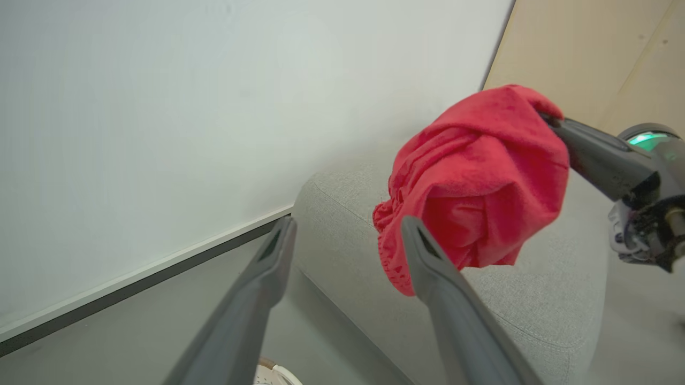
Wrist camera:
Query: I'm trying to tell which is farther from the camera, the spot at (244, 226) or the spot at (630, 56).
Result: The spot at (630, 56).
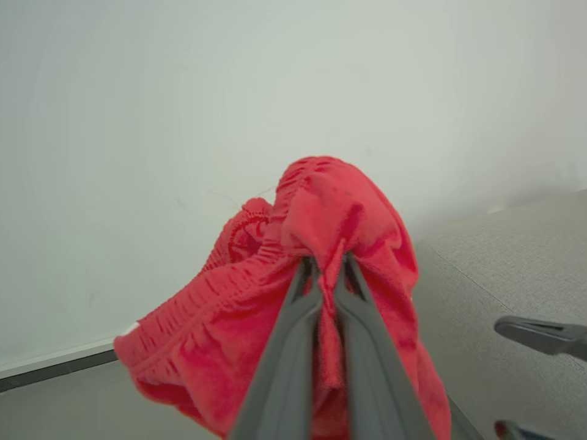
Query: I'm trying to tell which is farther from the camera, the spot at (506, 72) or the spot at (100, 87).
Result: The spot at (506, 72).
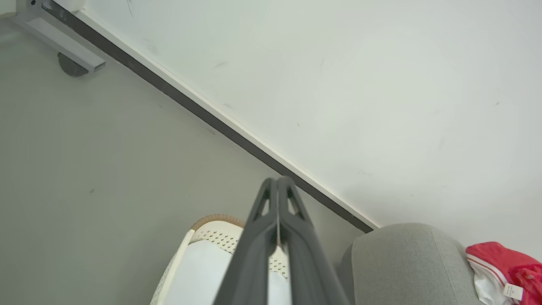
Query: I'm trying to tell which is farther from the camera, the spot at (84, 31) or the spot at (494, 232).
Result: The spot at (494, 232).
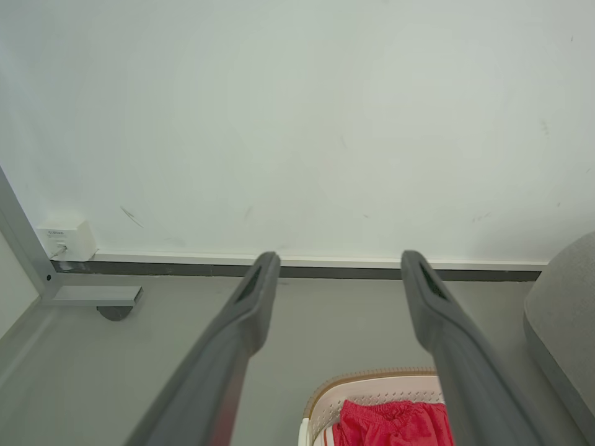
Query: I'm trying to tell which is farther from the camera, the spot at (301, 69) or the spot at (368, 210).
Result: The spot at (368, 210).
